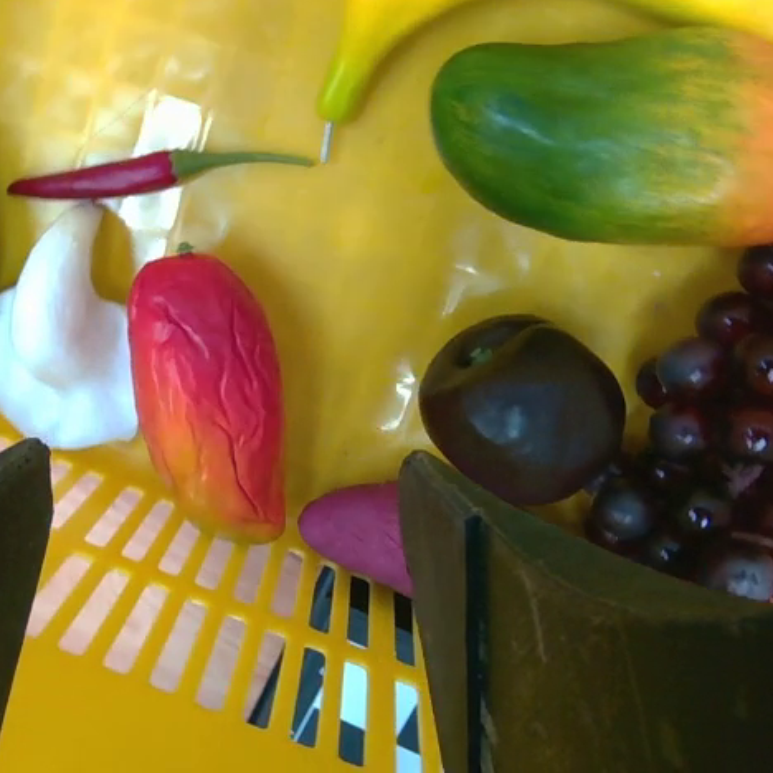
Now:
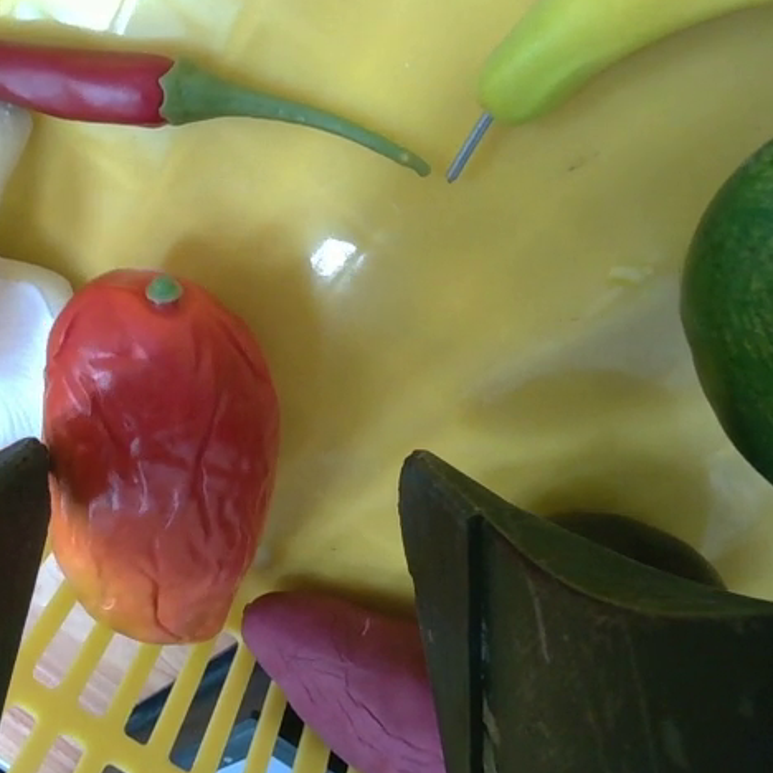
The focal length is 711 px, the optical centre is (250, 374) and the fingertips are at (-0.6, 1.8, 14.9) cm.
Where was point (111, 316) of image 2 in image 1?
[160, 272]
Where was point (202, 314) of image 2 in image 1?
[213, 262]
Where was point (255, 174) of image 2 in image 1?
[224, 202]
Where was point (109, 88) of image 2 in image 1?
[144, 169]
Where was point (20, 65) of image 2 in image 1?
[92, 175]
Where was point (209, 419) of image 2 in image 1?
[231, 337]
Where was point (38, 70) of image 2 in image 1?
[103, 174]
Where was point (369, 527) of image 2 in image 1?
[362, 423]
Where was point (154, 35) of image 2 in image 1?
[159, 147]
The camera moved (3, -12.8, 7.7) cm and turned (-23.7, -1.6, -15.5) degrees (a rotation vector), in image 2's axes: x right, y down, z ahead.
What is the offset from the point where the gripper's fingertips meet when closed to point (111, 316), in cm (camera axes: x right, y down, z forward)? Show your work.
Same point in image 1: (160, 272)
Lens distortion: small
Without the rotation = (160, 272) rotated by (23.7, 1.6, 15.5) degrees = (247, -86)
Shift in y = -86 - 316 = -402 px
Pixels from centre = -86 - 374 = -460 px
Depth = (focal length * move down - pixels from centre * move ahead) / shift = (711 * (-12.8) - (-460) * 7.7) / (-402) = (-9100.8 - (-3542)) / (-402) = -5558.8 / (-402) = 13.8 cm
Right of the camera = (x - centre x) * depth / focal length = (111 - 250) * 13.8 / 711 = -2.7 cm
Down from the camera = (y - centre y) * depth / focal length = (316 - 374) * 13.8 / 711 = -1.1 cm
Offset = (right, down, depth) - fingertips = (-2.7, -1.1, 13.8) - (-0.6, 1.8, 14.9) = (-2.1, -2.9, -1.1) cm
Between the fingers? no
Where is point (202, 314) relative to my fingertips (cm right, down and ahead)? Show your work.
Same point in image 1: (213, 262)
Lens distortion: small
Without the rotation = (213, 262) rotated by (23.7, 1.6, 15.5) degrees = (310, -82)
Shift in y = -82 - 314 = -396 px
Pixels from centre = -82 - 374 = -456 px
Depth = (focal length * move down - pixels from centre * move ahead) / shift = (711 * (-12.8) - (-456) * 7.7) / (-396) = (-9100.8 - (-3511.2)) / (-396) = -5589.6 / (-396) = 14.1 cm
Right of the camera = (x - centre x) * depth / focal length = (202 - 250) * 14.1 / 711 = -1.0 cm
Down from the camera = (y - centre y) * depth / focal length = (314 - 374) * 14.1 / 711 = -1.2 cm
Offset = (right, down, depth) - fingertips = (-1.0, -1.2, 14.1) - (-0.6, 1.8, 14.9) = (-0.4, -3.0, -0.8) cm
Between the fingers? no
